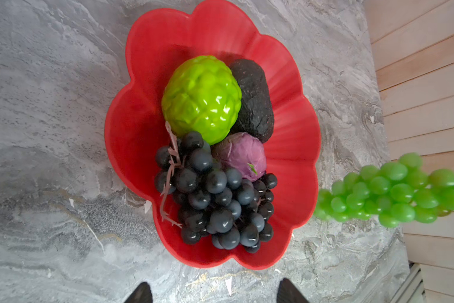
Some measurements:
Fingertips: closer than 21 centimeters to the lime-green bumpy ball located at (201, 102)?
Yes
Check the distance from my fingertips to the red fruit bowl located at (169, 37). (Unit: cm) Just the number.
19.4
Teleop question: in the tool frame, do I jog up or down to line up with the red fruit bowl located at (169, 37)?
up
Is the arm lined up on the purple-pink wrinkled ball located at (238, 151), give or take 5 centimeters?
Yes
